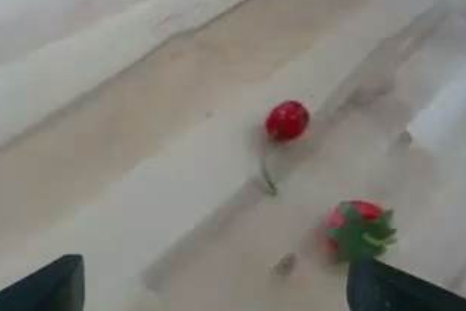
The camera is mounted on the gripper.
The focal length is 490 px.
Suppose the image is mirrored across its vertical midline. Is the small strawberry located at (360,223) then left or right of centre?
left

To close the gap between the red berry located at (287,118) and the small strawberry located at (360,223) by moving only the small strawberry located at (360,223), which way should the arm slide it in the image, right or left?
left

